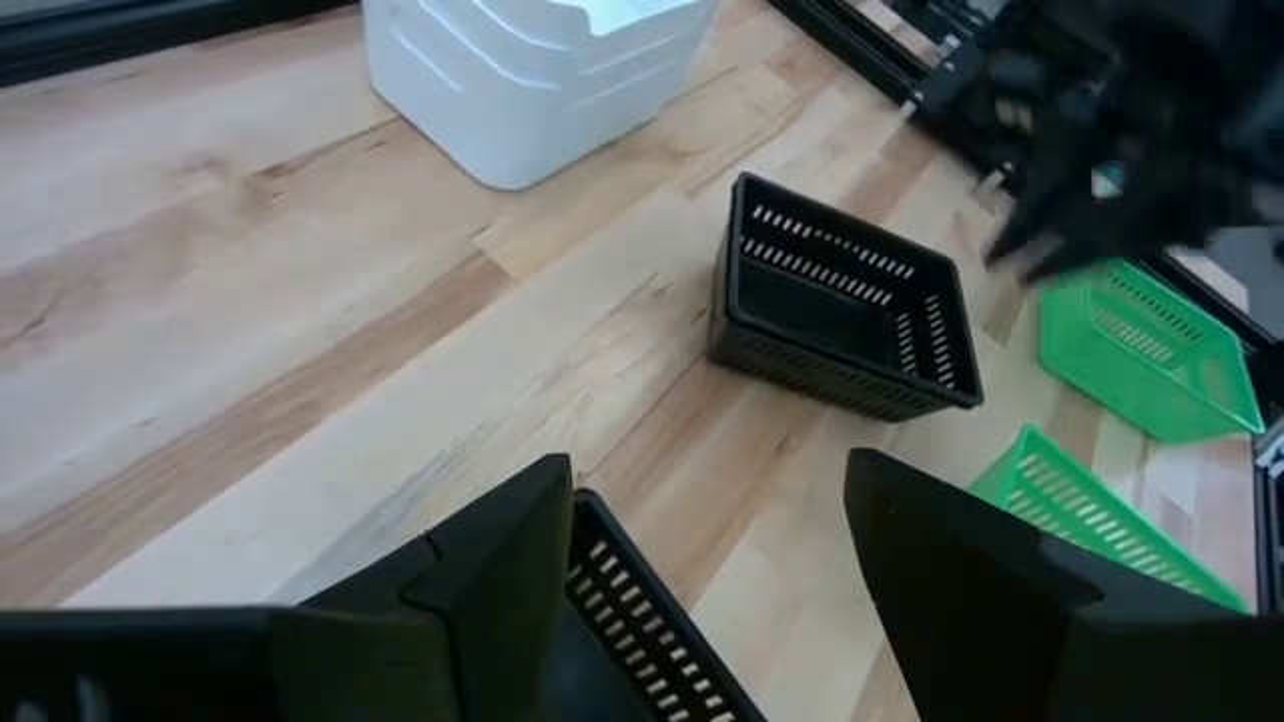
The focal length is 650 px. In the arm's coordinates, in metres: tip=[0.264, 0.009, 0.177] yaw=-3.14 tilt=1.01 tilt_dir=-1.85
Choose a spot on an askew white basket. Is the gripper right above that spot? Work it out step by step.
Askew white basket: pixel (524, 89)
Going straight down, the gripper lands at: (483, 671)
Offset right in the image ≈ -0.033 m (as if seen from straight overhead; perspective puts the point's pixel right of the landing spot)
Offset up in the image ≈ 0.252 m
Image right, in the arm's axes = (cos(yaw), sin(yaw)) = (cos(-3.14), sin(-3.14)) = (-1.000, -0.002)
Image up, in the arm's axes = (-sin(yaw), cos(yaw)) = (0.002, -1.000)
Move = offset right · image right + offset up · image up = -0.033 · (-1.000, -0.002) + 0.252 · (0.002, -1.000) = (0.034, -0.252) m
Target = tip + move = (0.264, 0.009) + (0.034, -0.252) = (0.298, -0.243) m
Length of the move = √(0.034² + (-0.252)²) = 0.254 m
Lined up (within 0.02 m)? 0.254 ≥ 0.02, so no
